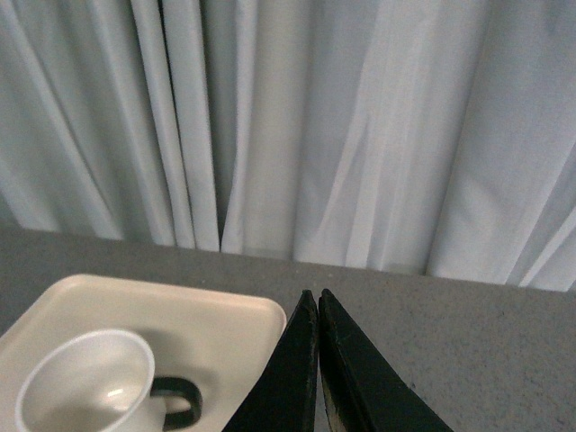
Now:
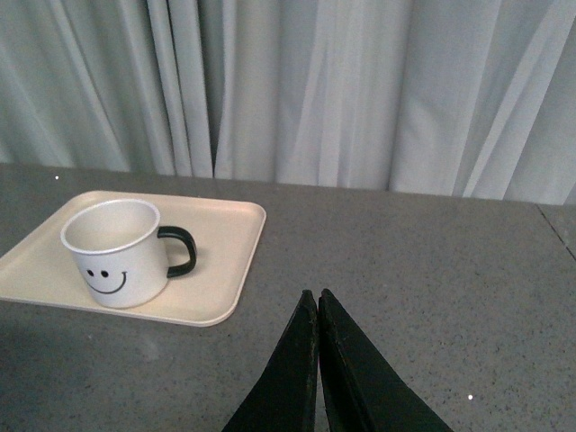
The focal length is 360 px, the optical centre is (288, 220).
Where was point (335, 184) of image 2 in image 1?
[364, 266]
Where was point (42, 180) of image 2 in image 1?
[19, 250]
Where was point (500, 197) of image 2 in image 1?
[564, 289]
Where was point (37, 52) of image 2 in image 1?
[12, 108]
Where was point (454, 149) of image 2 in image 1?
[515, 238]
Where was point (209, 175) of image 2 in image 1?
[215, 249]
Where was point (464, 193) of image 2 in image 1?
[521, 283]
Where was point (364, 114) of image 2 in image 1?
[404, 190]
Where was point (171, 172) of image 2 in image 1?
[170, 243]
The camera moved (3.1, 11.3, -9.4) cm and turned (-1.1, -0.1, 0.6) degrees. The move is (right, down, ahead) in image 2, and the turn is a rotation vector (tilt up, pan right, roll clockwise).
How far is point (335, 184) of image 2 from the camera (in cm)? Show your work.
Same point in image 1: (364, 266)
Lens distortion: small
With the camera's turn undone = (364, 266) rotated by (1.1, 0.1, -0.6) degrees = (365, 258)
Disparity in y = 258 - 184 = 74 px
Pixels from centre = 258 - 220 = 38 px
Depth = (focal length · move down - pixels from centre · move ahead) / disparity = (360 · 11.3 - 38 · (-9.4)) / 74 = (4068 - (-357.2)) / 74 = 4425.2 / 74 = 59.8 cm
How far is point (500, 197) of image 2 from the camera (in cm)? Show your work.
Same point in image 1: (564, 289)
Lens distortion: small
With the camera's turn undone = (564, 289) rotated by (1.1, 0.1, -0.6) degrees = (565, 279)
Disparity in y = 279 - 197 = 82 px
Pixels from centre = 279 - 220 = 59 px
Depth = (focal length · move down - pixels from centre · move ahead) / disparity = (360 · 11.3 - 59 · (-9.4)) / 82 = (4068 - (-554.6)) / 82 = 4622.6 / 82 = 56.4 cm
